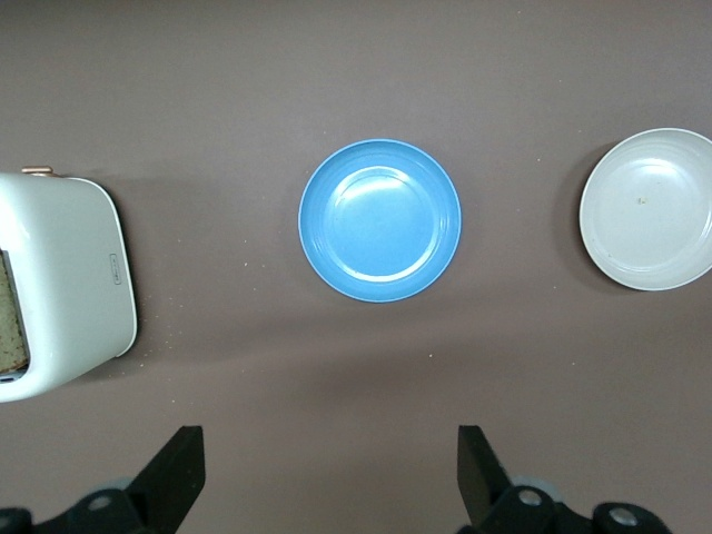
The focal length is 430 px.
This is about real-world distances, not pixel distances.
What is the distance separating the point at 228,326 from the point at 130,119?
0.289 metres

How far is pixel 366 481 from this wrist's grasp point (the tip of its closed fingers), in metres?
0.490

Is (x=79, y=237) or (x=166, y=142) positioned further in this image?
(x=166, y=142)

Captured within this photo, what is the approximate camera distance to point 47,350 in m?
0.410

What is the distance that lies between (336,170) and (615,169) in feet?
1.137

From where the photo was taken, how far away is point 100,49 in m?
0.525

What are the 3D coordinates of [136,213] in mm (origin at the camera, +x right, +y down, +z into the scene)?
(-288, -76, 551)

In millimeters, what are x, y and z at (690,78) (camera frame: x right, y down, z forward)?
(405, -238, 525)

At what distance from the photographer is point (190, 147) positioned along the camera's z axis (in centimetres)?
54.0

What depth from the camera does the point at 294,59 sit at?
526 millimetres

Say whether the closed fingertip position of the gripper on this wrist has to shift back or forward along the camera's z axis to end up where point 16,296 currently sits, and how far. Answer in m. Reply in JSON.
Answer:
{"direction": "forward", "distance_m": 0.238}

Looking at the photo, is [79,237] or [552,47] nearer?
[79,237]

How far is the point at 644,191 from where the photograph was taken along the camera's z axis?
536 millimetres

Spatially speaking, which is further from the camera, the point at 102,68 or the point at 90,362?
the point at 102,68

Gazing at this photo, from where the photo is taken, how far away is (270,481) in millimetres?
598

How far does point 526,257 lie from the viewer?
55.5 centimetres

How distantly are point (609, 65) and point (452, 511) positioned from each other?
62.2cm

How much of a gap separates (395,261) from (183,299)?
283 mm

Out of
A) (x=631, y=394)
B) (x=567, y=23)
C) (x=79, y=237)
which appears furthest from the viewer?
(x=631, y=394)

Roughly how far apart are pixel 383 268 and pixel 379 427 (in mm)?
220

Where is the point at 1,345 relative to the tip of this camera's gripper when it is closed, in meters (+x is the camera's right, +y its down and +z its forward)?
(-0.314, 0.004, 0.223)

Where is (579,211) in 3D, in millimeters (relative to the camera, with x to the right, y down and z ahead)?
(279, -77, 546)

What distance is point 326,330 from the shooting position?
0.570 m

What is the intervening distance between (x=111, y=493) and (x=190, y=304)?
48.5 cm

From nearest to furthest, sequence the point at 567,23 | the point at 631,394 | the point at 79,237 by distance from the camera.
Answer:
the point at 79,237 → the point at 567,23 → the point at 631,394

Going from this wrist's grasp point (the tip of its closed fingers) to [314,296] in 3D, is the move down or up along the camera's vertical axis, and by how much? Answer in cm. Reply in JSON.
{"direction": "up", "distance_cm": 3.0}

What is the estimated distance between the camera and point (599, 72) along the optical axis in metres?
0.526
